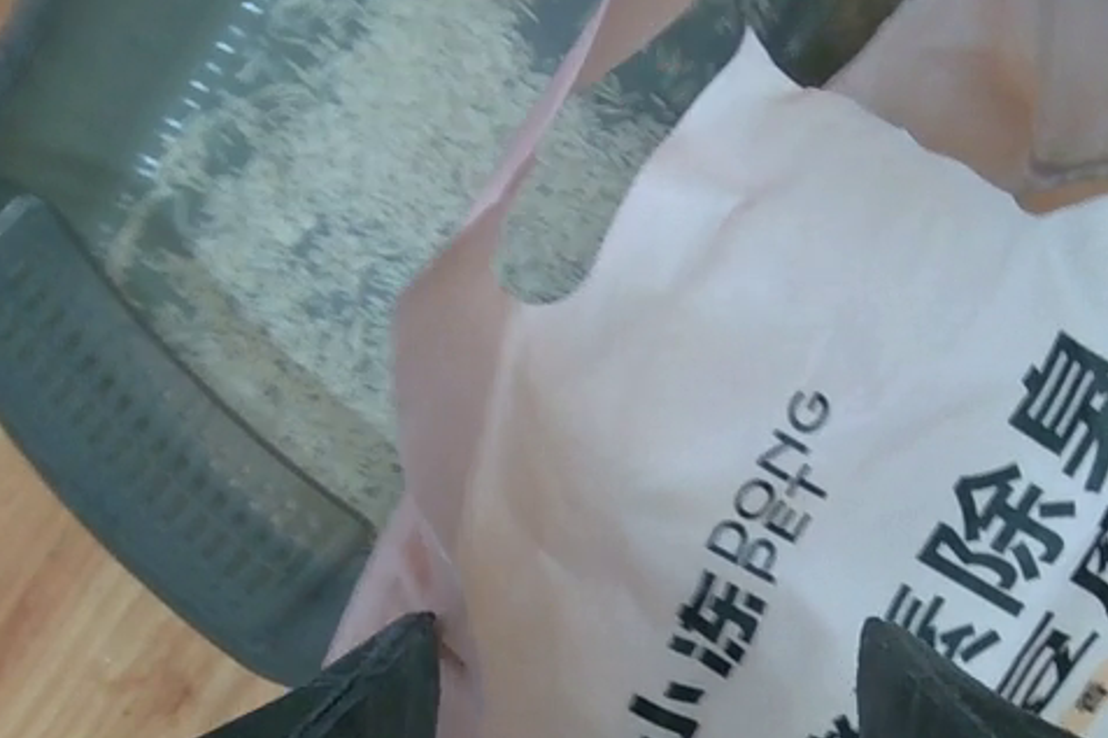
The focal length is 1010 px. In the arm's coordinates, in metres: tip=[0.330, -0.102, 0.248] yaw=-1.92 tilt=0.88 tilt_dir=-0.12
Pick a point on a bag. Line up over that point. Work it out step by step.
Bag: at (867, 403)
Where the gripper would land: (679, 618)
Error right in the image ≈ 0.029 m
Error up in the image ≈ 0.036 m
Image right, in the arm's axes = (cos(yaw), sin(yaw)) = (cos(-1.92), sin(-1.92)) = (-0.342, -0.940)
Image up, in the arm's axes = (-sin(yaw), cos(yaw)) = (0.940, -0.342)
Move = error right × image right + error up × image up = 0.029 × (-0.342, -0.940) + 0.036 × (0.940, -0.342) = (0.024, -0.040) m
Target = tip + move = (0.330, -0.102) + (0.024, -0.040) = (0.354, -0.142) m
Distance to move = √(0.024² + (-0.040)²) = 0.047 m
Lined up before moving (within 0.02 m)? 0.047 ≥ 0.02, so no
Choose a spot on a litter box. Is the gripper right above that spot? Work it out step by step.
Litter box: at (243, 112)
Where the gripper would land: (679, 618)
Error right in the image ≈ -0.230 m
Error up in the image ≈ 0.169 m
Image right, in the arm's axes = (cos(yaw), sin(yaw)) = (cos(-1.92), sin(-1.92)) = (-0.342, -0.940)
Image up, in the arm's axes = (-sin(yaw), cos(yaw)) = (0.940, -0.342)
Move = error right × image right + error up × image up = -0.230 × (-0.342, -0.940) + 0.169 × (0.940, -0.342) = (0.238, 0.158) m
Target = tip + move = (0.330, -0.102) + (0.238, 0.158) = (0.568, 0.056) m
Distance to move = √(0.238² + 0.158²) = 0.286 m
Lined up (within 0.02 m)? 0.286 ≥ 0.02, so no
